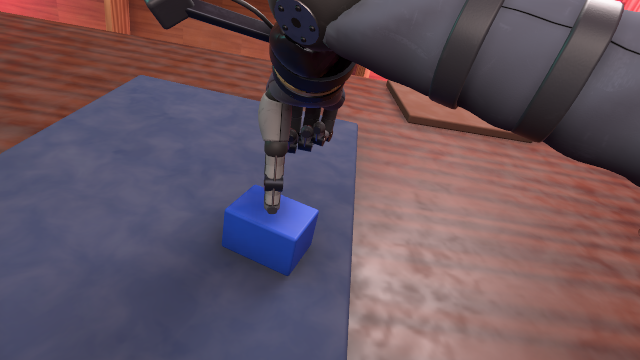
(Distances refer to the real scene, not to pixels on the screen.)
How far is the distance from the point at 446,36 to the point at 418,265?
0.360 metres

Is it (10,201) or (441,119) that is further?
(441,119)

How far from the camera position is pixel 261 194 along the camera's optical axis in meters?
0.421

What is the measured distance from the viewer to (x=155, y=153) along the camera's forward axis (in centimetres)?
54.1

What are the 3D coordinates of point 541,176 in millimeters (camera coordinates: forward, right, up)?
(800, 450, 7)

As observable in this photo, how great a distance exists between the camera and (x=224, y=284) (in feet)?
1.223

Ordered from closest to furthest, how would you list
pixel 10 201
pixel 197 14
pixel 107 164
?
pixel 197 14 → pixel 10 201 → pixel 107 164

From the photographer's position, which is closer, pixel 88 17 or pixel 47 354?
pixel 47 354

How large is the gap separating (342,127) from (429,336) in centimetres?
43.2

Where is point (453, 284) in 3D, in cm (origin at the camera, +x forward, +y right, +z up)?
(47.7, 16.1, -12.6)

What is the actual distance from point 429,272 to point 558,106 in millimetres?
346

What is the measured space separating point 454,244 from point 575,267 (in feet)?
0.582

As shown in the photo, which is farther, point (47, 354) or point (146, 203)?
point (146, 203)

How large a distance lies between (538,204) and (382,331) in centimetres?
45.2

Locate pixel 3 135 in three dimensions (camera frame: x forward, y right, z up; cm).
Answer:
(55.5, -44.6, 6.3)

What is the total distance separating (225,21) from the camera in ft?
0.867

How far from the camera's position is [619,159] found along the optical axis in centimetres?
17.8

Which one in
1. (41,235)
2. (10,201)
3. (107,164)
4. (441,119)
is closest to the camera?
(41,235)

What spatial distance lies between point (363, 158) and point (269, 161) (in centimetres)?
37.3

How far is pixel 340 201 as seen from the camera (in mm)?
530

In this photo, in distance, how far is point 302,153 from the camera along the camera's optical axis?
0.624m

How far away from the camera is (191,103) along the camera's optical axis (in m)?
0.701

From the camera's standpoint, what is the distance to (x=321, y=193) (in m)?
0.537
